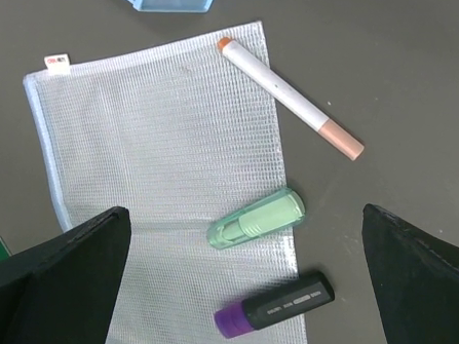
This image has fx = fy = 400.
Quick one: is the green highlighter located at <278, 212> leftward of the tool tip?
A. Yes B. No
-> B.
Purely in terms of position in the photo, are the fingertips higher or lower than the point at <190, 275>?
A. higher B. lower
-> A.
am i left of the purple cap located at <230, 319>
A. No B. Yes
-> A.
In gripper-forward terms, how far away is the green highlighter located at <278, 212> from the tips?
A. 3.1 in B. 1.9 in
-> A.
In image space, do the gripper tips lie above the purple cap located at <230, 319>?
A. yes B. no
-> A.
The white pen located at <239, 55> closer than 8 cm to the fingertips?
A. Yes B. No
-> B.
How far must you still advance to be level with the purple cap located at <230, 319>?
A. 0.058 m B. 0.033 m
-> B.
